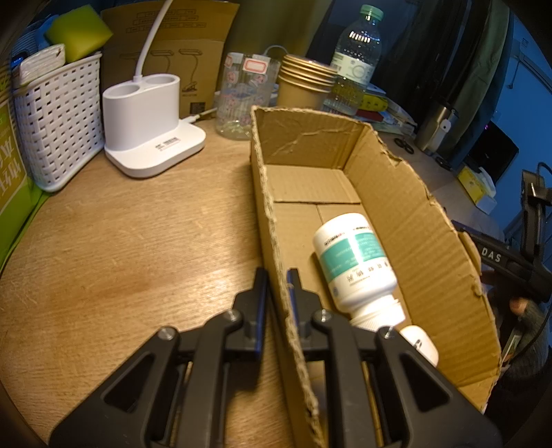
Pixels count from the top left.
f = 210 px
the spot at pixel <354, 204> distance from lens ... 20.3 cm.
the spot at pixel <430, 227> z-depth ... 12.8 cm.
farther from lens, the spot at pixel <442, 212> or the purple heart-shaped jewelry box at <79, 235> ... Not in frame.
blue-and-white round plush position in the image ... Can't see any blue-and-white round plush.
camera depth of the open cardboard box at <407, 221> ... 14.9 cm.
